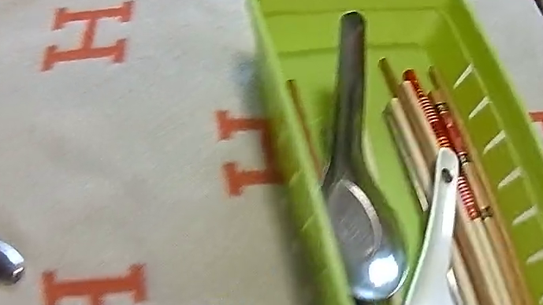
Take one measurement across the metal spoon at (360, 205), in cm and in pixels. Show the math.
Actual size ≈ 9.9 cm
Opposite edges: (337, 72), (377, 301)
Size in the image = √((377 − 337)² + (301 − 72)²) = 232 px
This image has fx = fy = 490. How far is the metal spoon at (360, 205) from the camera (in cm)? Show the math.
Distance = focal length × actual size ÷ size in the image = 490 × 9.9 ÷ 232 = 20.9 cm
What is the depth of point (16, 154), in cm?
20.4
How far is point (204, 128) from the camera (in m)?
0.226
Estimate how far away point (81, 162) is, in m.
0.209
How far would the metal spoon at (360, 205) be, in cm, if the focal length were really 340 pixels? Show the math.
Distance = focal length × actual size ÷ size in the image = 340 × 9.9 ÷ 232 = 14.5 cm
